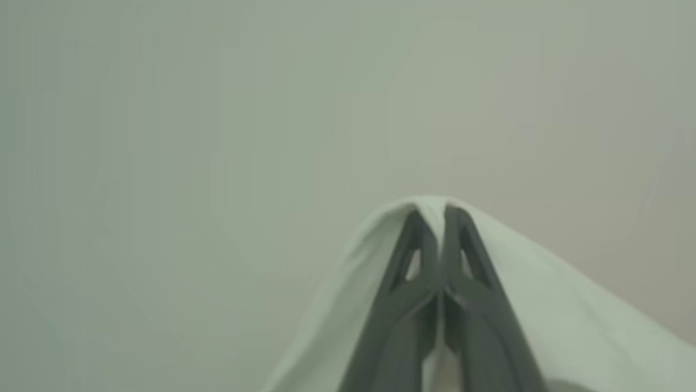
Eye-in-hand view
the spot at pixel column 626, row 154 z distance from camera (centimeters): 32
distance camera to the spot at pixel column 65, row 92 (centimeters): 29
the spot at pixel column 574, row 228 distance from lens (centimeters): 32
